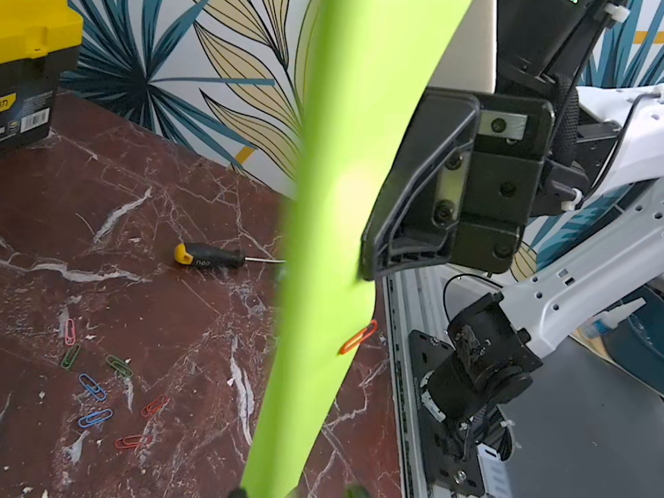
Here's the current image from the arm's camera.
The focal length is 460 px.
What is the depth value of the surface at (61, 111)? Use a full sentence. The camera depth at the surface at (61, 111) is 615 mm.
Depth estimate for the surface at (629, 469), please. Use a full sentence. Looking through the camera, the surface at (629, 469) is about 688 mm away.
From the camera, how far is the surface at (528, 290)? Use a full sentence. The camera depth at the surface at (528, 290) is 505 mm.
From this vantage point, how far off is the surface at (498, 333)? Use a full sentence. The camera is separated from the surface at (498, 333) by 499 mm.
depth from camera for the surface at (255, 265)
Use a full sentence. The estimated depth of the surface at (255, 265) from the camera is 601 mm.
